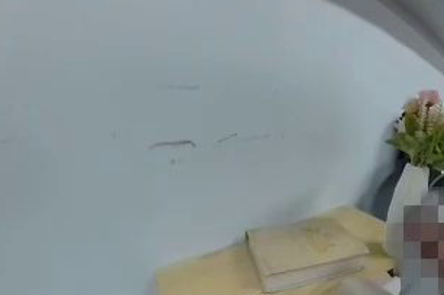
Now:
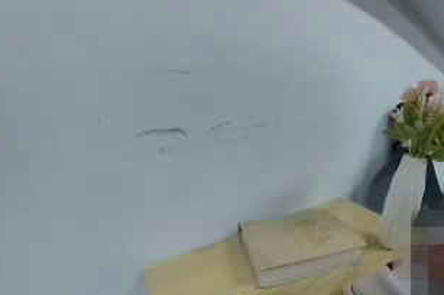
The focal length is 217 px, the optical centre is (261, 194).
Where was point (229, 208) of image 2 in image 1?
[236, 216]
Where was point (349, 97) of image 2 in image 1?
[353, 107]
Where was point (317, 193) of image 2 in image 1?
[322, 201]
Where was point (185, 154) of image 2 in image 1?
[195, 164]
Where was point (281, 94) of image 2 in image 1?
[286, 106]
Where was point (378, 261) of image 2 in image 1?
[379, 268]
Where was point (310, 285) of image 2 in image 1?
[314, 291]
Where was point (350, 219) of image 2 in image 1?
[355, 226]
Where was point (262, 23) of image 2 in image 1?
[267, 39]
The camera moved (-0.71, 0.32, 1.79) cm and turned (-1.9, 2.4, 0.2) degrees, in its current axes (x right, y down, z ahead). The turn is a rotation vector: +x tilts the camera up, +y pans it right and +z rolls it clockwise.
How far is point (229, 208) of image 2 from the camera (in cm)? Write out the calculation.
Match in image 1: (236, 216)
Lens distortion: small
Without the rotation = (236, 216) rotated by (1.9, -2.4, -0.2) degrees = (227, 209)
Disparity in x = 227 − 229 = -2 px, too small to triangulate
Depth by eye ≈ 46.4 cm
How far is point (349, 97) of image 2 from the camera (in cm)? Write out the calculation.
Match in image 1: (353, 107)
Lens distortion: too large to triangulate
Depth by eye ≈ 57.1 cm
